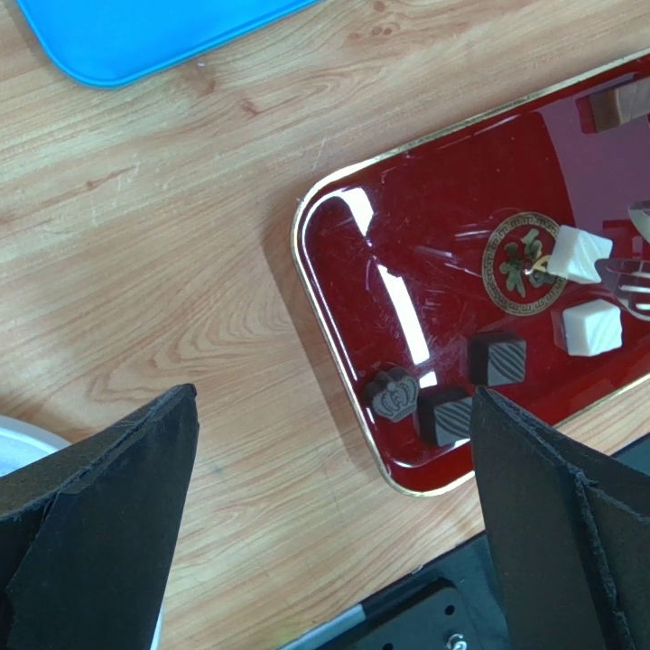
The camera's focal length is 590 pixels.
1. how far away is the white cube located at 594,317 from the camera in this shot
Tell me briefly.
I'd say 12.4 in.
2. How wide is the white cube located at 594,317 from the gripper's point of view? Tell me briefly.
That'd be about 1.2 in.
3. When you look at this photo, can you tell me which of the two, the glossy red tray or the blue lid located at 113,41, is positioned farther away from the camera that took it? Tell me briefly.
The glossy red tray is farther.
